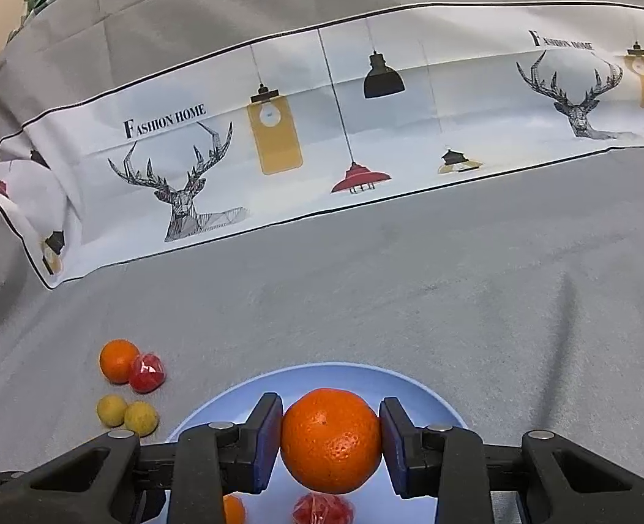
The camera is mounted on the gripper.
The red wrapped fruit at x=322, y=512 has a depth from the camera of 0.205 metres.
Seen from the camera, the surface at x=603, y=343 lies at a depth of 0.282 metres.
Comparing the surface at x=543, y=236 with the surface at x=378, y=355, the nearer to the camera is the surface at x=378, y=355.
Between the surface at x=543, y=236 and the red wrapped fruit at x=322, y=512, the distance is 0.342 metres.
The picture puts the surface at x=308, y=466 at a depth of 0.119 metres.
